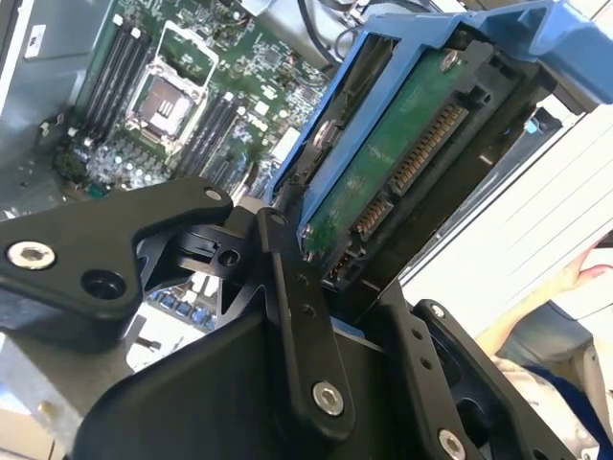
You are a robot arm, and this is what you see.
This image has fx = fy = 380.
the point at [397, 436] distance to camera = 75 millimetres.
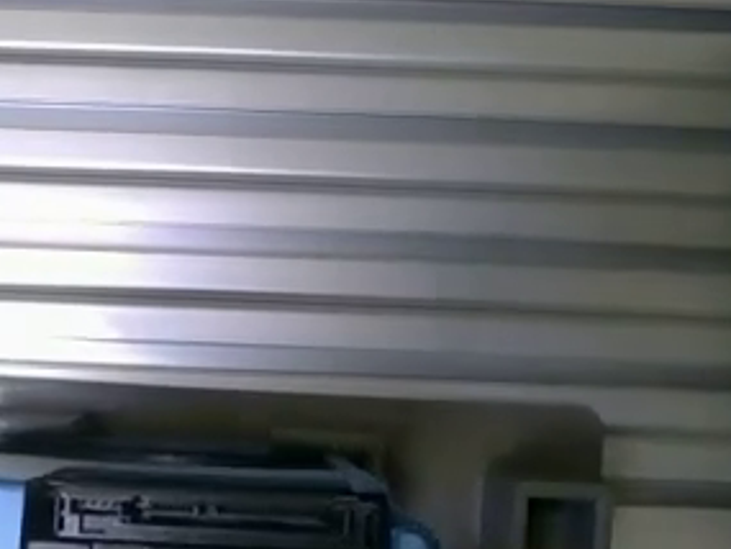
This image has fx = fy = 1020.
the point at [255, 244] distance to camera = 342 millimetres.
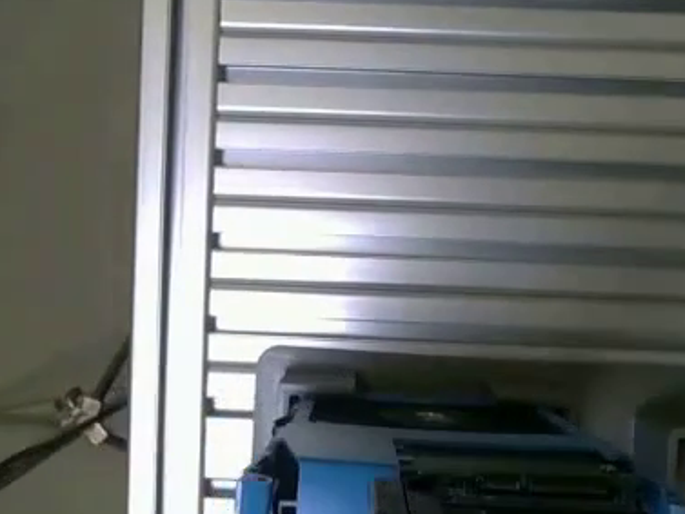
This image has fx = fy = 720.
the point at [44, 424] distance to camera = 1131 millimetres.
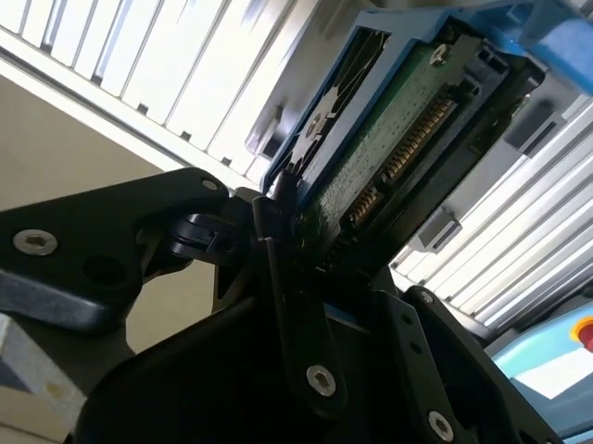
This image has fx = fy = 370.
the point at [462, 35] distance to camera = 89 millimetres.
